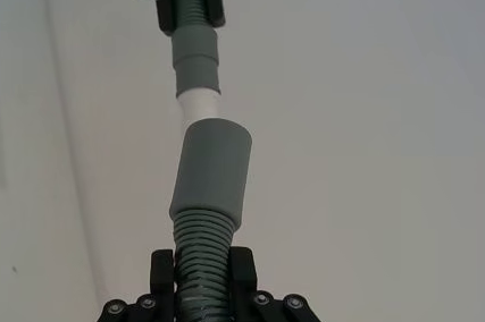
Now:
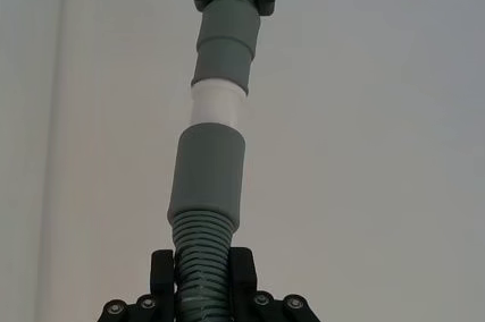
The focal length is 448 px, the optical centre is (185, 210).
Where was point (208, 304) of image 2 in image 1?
moved
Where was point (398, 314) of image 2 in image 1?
[411, 241]
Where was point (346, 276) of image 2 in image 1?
[357, 219]
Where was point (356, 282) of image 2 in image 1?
[367, 223]
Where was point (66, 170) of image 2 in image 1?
[90, 189]
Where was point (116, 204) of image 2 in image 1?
[140, 208]
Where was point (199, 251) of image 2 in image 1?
moved
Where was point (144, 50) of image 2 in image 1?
[129, 66]
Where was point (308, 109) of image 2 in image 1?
[287, 80]
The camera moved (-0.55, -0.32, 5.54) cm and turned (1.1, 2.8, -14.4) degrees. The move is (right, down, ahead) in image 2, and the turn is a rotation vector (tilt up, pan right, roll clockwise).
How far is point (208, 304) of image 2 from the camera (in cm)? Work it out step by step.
In image 1: it moved, so can't triangulate
Depth by eye ≈ 15.6 cm
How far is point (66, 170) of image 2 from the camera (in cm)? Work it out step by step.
In image 1: (90, 189)
Lens distortion: small
With the camera's turn undone = (90, 189) rotated by (-1.1, -2.8, 14.4) degrees = (74, 171)
Shift in x = 74 - 66 = 8 px, too small to triangulate
Depth by eye ≈ 44.7 cm
